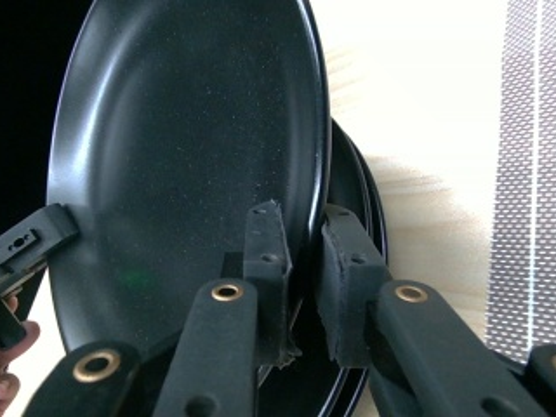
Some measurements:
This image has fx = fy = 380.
Estimate the distance from the camera to the spot at [271, 242]. Tell me briefly. Depth: 8.4 centimeters.
Please report the distance between the lens and the spot at [459, 59]. Tell me briefly. Maybe 17.9 centimeters.
Check whether the distance from the camera to the spot at [297, 54] is below 24 centimeters. Return a boolean. True
Going by depth from the camera, is the spot at [367, 263] the nearer one relative to the spot at [426, 124]? Return a boolean. True
distance from camera to the spot at [469, 150]? Tell me briefly. Roughly 15.9 centimeters from the viewpoint.
the spot at [362, 264] further than 3 centimeters from cam
Return a boolean. True
